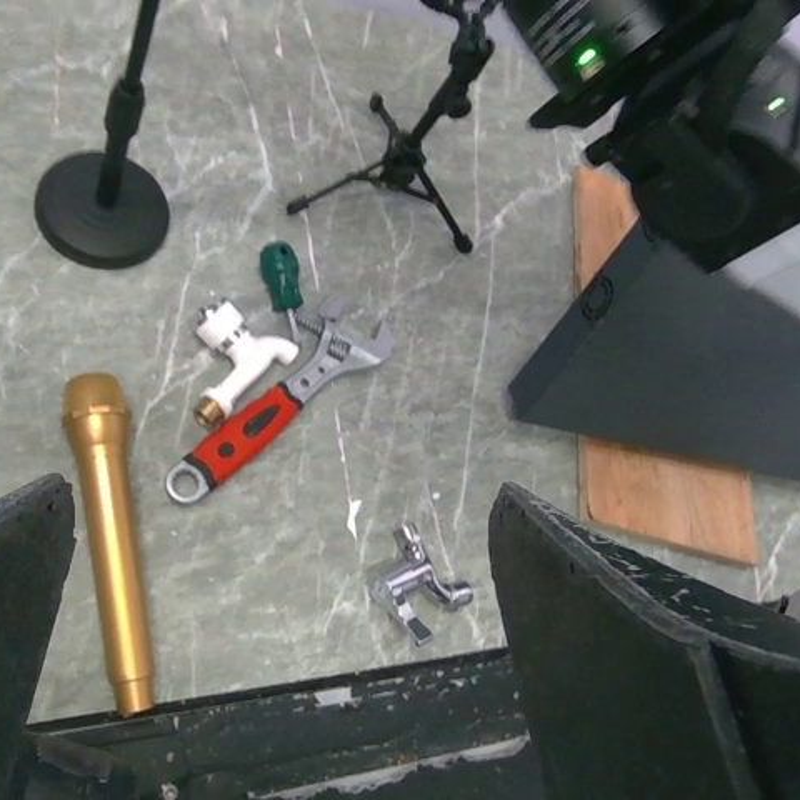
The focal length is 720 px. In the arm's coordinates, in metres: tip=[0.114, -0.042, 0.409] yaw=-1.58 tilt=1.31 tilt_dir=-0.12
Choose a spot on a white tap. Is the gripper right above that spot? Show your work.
White tap: at (222, 332)
Going straight down, the gripper lands at: (76, 641)
Offset right in the image ≈ 0.078 m
Offset up in the image ≈ 0.237 m
Image right, in the arm's axes = (cos(yaw), sin(yaw)) = (cos(-1.58), sin(-1.58)) = (-0.009, -1.000)
Image up, in the arm's axes = (-sin(yaw), cos(yaw)) = (1.000, -0.009)
Move = offset right * image right + offset up * image up = 0.078 * (-0.009, -1.000) + 0.237 * (1.000, -0.009) = (0.236, -0.080) m
New position = tip + move = (0.114, -0.042) + (0.236, -0.080) = (0.350, -0.122) m
Distance to move = sqrt(0.236^2 + (-0.080)^2) = 0.249 m
Lined up (within 0.02 m)? 0.249 >= 0.02, so no
